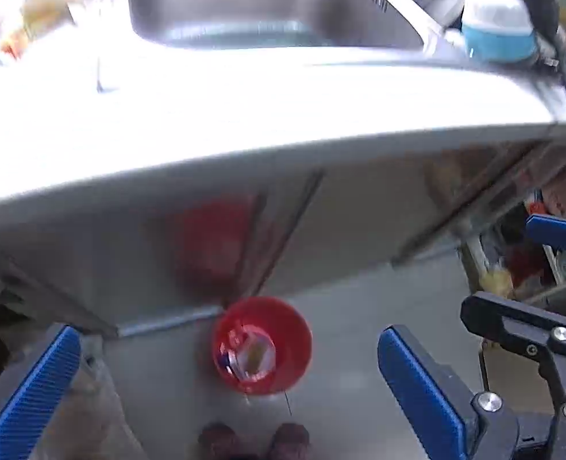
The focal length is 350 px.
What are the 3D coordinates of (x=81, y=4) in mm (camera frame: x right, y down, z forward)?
(-216, -257, 286)

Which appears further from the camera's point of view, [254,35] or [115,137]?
[254,35]

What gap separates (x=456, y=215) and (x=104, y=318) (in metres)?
0.859

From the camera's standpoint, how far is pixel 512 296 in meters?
0.969

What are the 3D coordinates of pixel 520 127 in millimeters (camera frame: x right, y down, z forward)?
(323, -130, 374)

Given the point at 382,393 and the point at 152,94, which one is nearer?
the point at 152,94

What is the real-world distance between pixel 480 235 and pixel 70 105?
125.5cm

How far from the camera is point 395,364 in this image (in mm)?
98

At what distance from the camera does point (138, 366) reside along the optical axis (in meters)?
0.814

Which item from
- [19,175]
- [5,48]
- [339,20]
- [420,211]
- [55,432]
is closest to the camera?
[19,175]

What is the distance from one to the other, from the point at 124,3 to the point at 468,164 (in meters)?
0.547

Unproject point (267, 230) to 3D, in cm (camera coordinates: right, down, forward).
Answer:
(-2.0, 0.1, 45.9)

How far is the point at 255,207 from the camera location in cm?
38.4

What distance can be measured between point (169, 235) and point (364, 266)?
2.549 feet

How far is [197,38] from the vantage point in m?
0.569

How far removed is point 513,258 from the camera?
3.291ft

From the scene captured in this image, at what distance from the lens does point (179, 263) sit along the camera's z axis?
1.585 feet

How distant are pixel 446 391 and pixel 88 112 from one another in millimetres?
288

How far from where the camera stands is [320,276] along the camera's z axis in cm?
94.4

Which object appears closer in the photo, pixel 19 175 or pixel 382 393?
pixel 19 175

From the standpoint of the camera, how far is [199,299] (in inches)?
29.40

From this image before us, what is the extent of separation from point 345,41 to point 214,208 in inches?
17.29

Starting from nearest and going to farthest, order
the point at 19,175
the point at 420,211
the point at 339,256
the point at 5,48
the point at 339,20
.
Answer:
the point at 19,175 → the point at 5,48 → the point at 339,20 → the point at 420,211 → the point at 339,256
